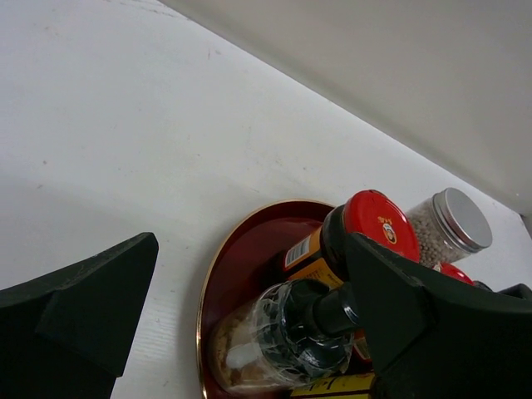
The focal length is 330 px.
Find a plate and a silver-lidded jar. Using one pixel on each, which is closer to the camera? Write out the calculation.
Plate: pixel (243, 269), depth ≈ 31.1 cm
Silver-lidded jar: pixel (451, 228), depth ≈ 25.6 cm
Compare the depths: 25.6 < 31.1
Closer to the camera: silver-lidded jar
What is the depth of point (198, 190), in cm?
33.7
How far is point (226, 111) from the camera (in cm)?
42.4
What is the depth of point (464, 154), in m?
0.685
